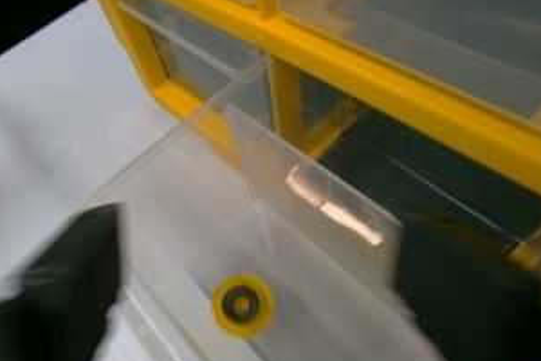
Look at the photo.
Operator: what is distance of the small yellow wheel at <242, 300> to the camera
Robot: 18.5cm
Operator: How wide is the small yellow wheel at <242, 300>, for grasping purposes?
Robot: 2.7cm
